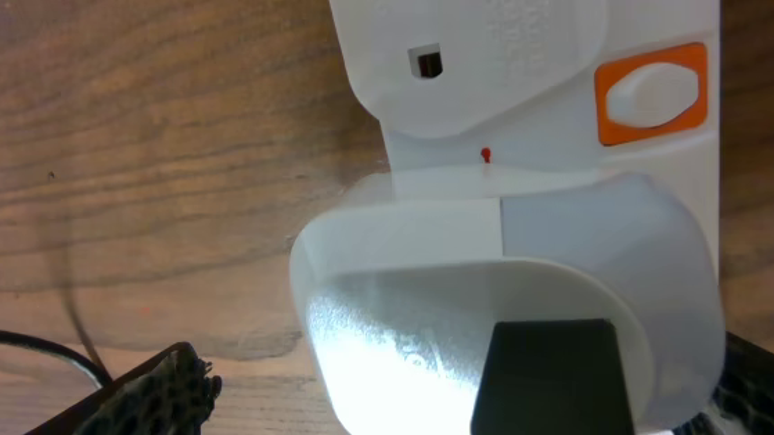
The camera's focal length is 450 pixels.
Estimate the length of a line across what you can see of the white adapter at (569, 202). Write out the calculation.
Real size ~ 7.3 cm
Endpoints: (342, 202), (717, 202)
Size in the image = 717 - 342 = 375 px
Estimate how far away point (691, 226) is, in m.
0.063
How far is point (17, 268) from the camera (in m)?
0.176
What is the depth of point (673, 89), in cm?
7.9
